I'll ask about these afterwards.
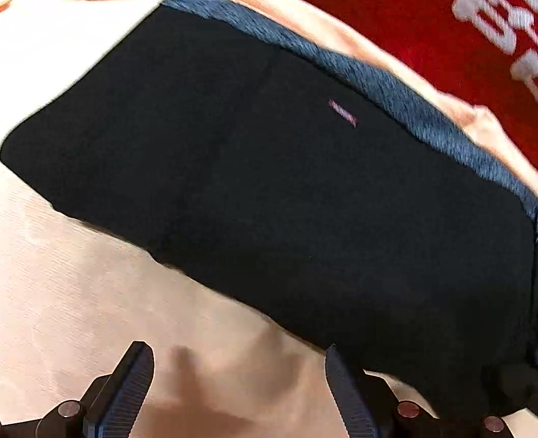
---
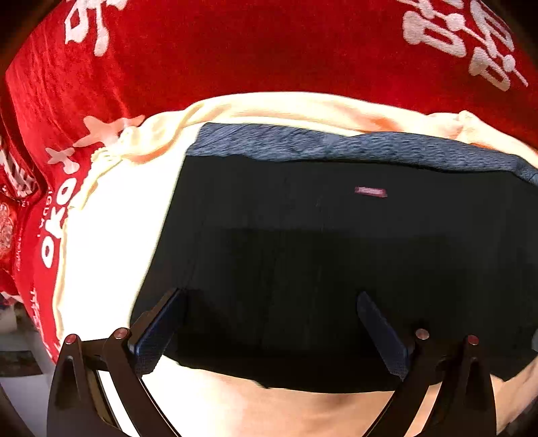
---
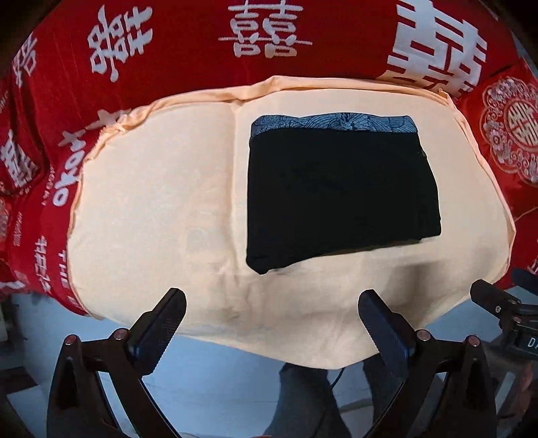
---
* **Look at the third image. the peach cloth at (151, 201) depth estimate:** 36.4 centimeters
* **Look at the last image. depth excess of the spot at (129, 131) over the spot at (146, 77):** 7.0 centimeters
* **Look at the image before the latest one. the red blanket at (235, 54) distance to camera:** 14.0 centimeters
